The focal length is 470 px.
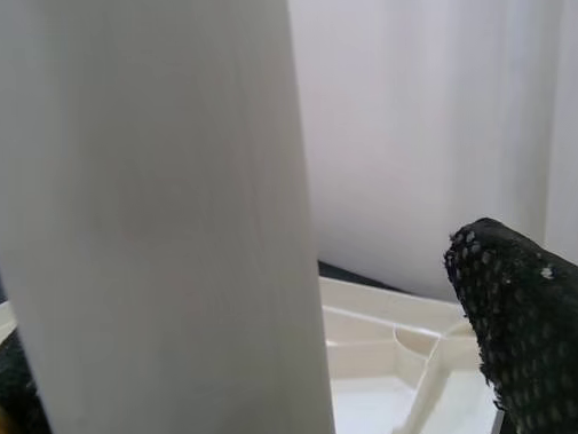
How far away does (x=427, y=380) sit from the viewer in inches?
13.44

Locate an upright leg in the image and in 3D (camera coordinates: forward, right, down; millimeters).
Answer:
(150, 202), at (53, -16, -2)

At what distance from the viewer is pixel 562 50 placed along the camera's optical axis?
32.9 cm

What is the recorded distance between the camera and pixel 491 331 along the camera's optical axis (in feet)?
0.265

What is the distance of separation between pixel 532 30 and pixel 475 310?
328 millimetres

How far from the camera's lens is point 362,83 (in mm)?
476

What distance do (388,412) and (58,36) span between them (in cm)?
33.3

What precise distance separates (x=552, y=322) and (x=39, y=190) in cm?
7.1

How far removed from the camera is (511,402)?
2.99 inches

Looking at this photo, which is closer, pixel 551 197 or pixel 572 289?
pixel 572 289

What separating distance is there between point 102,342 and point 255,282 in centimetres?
2.0

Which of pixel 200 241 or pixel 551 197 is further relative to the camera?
pixel 551 197

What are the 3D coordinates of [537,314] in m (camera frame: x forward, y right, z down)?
(0.072, 0.038, 0.015)

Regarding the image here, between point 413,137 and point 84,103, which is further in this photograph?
point 413,137

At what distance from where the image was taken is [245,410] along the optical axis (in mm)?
62

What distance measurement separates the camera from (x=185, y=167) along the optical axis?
5.3cm

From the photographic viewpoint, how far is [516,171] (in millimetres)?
378

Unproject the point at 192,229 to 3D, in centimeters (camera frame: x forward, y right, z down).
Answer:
(5.5, -1.1, 0.2)
